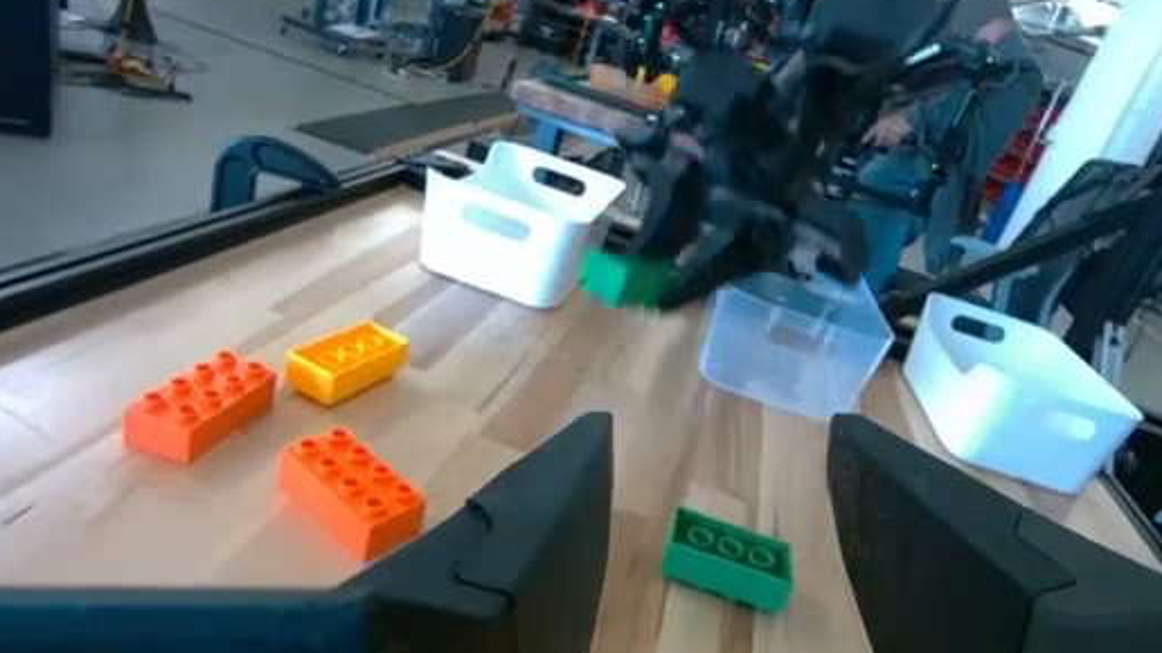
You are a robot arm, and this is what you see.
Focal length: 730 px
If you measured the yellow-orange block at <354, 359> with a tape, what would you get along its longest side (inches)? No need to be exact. about 3 inches
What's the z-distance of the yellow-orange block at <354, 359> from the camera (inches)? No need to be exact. about 16 inches
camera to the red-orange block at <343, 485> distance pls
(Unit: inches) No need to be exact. about 12 inches
